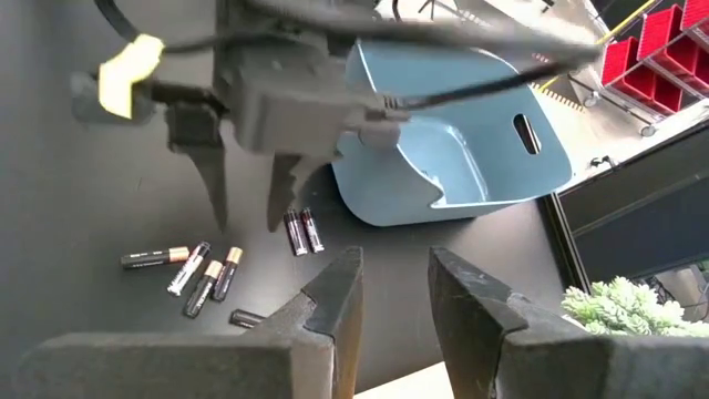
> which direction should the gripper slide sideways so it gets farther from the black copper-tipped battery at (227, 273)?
Right
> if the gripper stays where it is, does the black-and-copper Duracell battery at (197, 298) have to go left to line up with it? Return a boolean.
False
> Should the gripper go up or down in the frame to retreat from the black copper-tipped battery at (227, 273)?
Up
